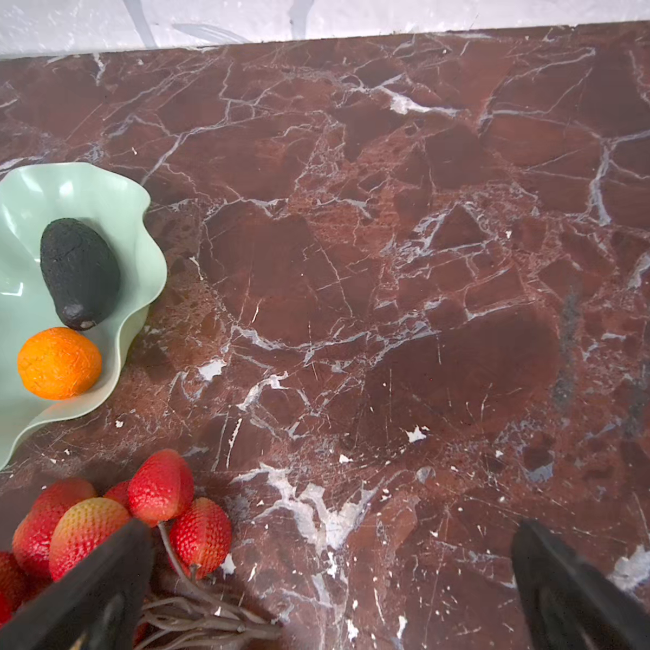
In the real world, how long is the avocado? Around 86 mm
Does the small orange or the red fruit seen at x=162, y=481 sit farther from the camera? The small orange
